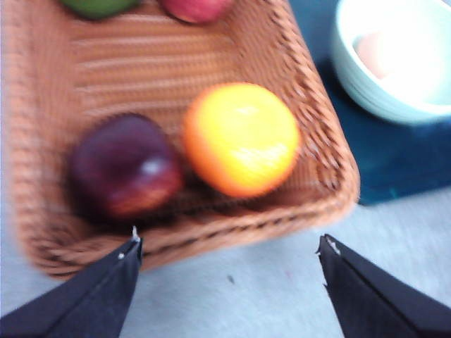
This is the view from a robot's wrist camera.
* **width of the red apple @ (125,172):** 5.5 cm
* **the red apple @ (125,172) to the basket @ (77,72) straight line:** 12.4 cm
